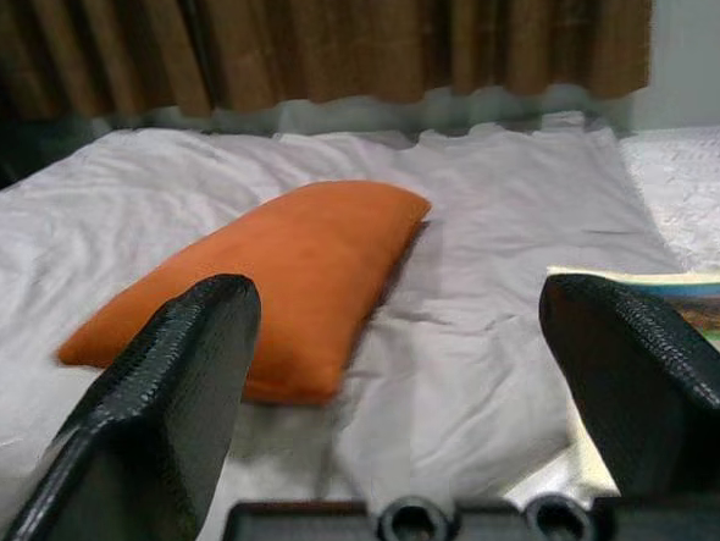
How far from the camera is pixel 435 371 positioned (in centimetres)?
44.2

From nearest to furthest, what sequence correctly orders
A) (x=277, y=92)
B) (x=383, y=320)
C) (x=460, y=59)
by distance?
(x=383, y=320), (x=460, y=59), (x=277, y=92)

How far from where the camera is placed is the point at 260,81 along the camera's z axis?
1.121 meters

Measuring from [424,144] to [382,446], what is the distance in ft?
2.591

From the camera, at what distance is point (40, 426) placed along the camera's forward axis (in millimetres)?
488

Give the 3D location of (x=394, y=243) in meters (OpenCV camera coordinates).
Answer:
(0.041, -0.031, 0.579)

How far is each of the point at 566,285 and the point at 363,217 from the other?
1.549 feet

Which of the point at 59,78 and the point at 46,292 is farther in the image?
the point at 59,78

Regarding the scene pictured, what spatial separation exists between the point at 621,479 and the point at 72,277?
79.8 cm

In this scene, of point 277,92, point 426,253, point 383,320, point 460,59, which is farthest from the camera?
point 277,92

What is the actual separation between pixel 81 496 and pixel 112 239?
2.824ft

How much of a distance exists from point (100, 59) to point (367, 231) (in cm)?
104.3

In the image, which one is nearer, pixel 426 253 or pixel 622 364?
pixel 622 364

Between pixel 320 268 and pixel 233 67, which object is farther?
pixel 233 67

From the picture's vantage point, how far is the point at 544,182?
2.674 ft

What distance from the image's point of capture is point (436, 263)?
651 millimetres

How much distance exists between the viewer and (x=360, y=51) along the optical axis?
106.3cm

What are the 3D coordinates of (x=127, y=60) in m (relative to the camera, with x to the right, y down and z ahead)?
(-0.550, -0.497, 1.172)

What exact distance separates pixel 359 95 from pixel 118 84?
1.903 ft

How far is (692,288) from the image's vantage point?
528 mm

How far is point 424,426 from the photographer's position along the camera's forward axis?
39.6 cm

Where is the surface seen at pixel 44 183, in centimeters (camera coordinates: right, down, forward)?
(-68.1, -18.8, 108.2)

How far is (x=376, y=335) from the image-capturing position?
48.9 centimetres
